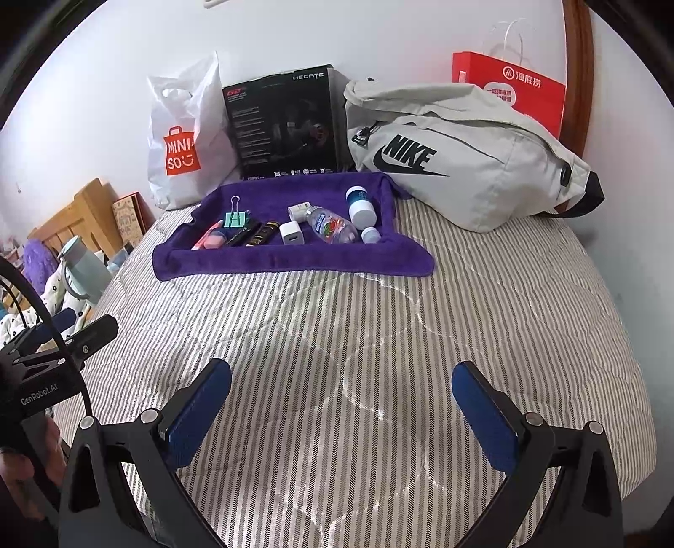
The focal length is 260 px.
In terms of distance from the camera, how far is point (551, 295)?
25.9 centimetres

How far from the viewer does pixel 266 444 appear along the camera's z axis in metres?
0.187

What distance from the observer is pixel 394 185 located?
40.6cm

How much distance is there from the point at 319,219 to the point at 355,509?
1.081ft

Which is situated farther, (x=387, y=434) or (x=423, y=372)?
(x=423, y=372)

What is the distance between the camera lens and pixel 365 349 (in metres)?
0.245

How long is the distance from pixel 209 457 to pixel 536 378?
0.325 m

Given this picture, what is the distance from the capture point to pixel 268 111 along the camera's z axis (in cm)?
39.6

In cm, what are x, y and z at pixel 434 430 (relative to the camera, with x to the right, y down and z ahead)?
(7.7, 12.1, 18.4)

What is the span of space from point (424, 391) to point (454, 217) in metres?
0.261

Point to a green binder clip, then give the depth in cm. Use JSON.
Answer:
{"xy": [235, 219], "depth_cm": 39.8}

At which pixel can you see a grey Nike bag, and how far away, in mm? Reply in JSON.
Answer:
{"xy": [459, 152], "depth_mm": 290}

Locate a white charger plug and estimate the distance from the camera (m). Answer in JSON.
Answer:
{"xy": [292, 234], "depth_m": 0.334}

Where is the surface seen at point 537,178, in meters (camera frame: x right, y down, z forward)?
(0.256, -0.143, 0.246)

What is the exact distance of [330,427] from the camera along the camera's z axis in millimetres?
196

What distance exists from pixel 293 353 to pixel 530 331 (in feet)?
0.856

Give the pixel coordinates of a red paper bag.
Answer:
(510, 89)

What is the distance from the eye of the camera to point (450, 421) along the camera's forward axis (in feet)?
0.613

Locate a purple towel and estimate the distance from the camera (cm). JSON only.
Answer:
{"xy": [295, 257], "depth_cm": 30.8}

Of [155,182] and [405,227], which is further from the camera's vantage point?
[155,182]

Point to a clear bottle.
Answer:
(333, 226)

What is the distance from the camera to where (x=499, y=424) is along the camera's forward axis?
65 millimetres

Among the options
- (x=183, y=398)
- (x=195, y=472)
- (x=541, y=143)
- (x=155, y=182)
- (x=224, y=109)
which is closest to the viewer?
(x=183, y=398)
